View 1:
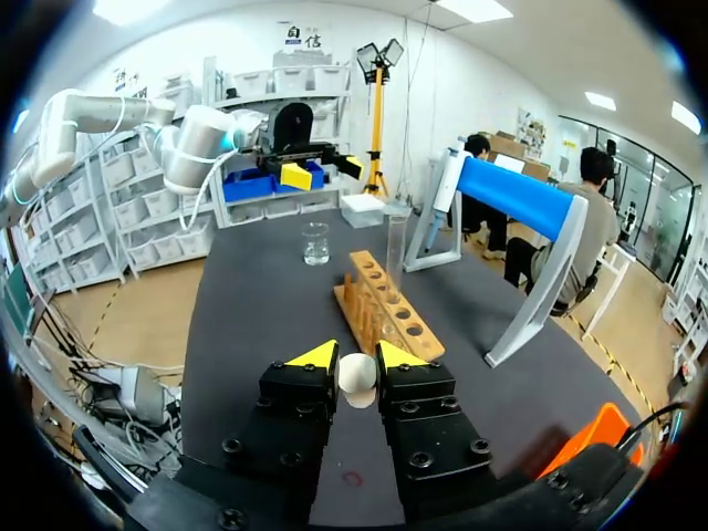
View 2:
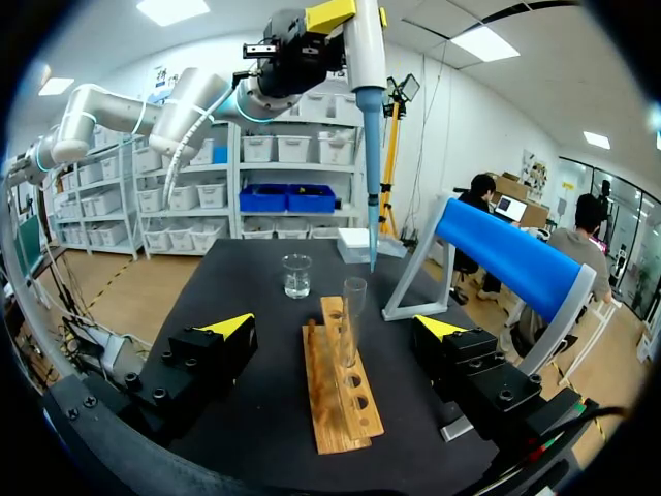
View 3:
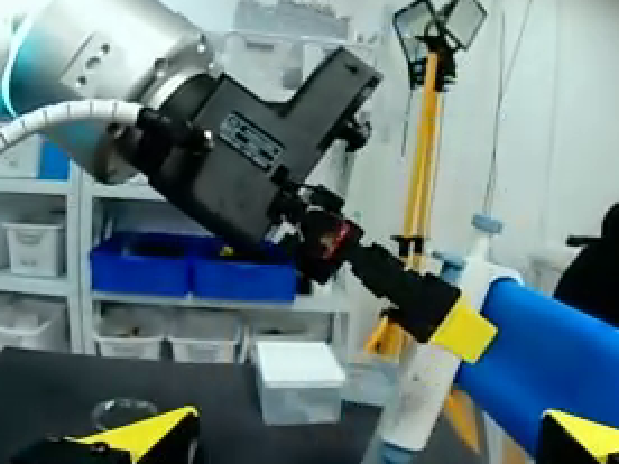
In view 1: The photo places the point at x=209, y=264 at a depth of 52.7 centimeters.
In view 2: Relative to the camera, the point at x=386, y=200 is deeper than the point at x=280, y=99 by 180.9 centimeters.
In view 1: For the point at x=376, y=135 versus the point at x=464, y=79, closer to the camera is the point at x=376, y=135.
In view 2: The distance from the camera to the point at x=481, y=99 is 216.9 centimeters.
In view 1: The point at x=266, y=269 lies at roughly 52.1 centimeters from the camera.
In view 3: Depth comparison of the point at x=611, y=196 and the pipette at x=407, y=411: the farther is the point at x=611, y=196.
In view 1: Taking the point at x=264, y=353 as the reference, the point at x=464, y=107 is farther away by 215.6 centimeters.
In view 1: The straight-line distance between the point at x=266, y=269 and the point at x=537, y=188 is 55.8 centimeters.
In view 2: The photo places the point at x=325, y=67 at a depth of 18.5 centimeters.
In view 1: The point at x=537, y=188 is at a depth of 24.9 centimeters.
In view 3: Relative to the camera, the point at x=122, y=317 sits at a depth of 208.8 centimeters.
